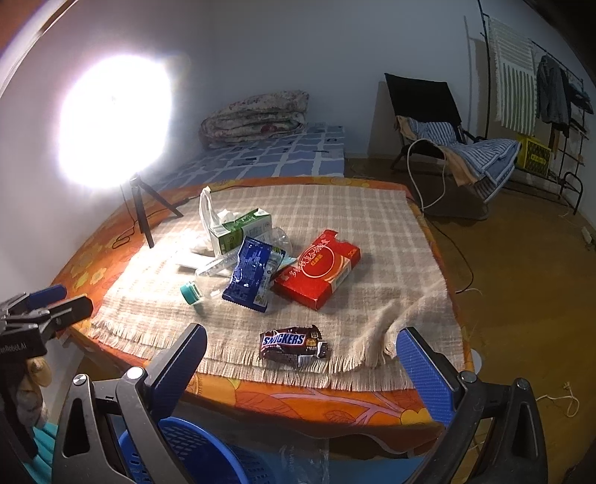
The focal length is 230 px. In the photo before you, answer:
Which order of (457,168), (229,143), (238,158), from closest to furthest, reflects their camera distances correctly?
(457,168), (238,158), (229,143)

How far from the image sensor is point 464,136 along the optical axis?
1.099m

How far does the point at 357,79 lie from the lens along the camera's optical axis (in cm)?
134.6

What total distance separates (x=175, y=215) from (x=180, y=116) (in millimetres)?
1054

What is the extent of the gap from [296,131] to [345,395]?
59.35 inches

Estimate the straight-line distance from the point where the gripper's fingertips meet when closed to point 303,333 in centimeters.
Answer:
16.1

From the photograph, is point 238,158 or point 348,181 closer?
point 348,181

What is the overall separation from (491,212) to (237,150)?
5.344 ft

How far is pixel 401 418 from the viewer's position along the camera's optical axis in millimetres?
198

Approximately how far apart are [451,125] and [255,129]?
1.327 metres

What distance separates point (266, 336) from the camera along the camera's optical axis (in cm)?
28.1

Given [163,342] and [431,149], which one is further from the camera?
[431,149]

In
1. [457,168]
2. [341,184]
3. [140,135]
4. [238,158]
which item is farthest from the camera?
[238,158]

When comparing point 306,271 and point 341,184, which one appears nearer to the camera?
point 306,271

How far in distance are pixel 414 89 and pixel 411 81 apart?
0.096m

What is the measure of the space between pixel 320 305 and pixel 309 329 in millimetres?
43

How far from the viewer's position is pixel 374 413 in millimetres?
209

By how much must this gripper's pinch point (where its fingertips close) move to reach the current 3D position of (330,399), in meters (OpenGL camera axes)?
(0.035, -0.126, -0.098)

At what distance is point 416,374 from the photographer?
0.271 ft

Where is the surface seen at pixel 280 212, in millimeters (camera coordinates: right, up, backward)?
(-43, 108, -527)

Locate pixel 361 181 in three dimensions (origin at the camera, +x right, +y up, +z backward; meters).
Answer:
(0.192, 0.238, -0.663)

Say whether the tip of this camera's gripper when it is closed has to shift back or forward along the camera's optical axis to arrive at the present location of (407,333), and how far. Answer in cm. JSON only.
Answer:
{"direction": "back", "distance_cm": 3.1}

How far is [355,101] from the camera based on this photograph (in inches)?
58.21

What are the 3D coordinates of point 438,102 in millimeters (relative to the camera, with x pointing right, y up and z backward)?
(996, 1117, -1130)

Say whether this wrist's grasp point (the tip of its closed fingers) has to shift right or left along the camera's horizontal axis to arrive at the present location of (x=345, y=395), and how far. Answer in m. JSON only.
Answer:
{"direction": "right", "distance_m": 0.053}

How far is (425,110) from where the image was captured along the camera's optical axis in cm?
115.1

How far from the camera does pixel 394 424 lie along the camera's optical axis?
0.641ft
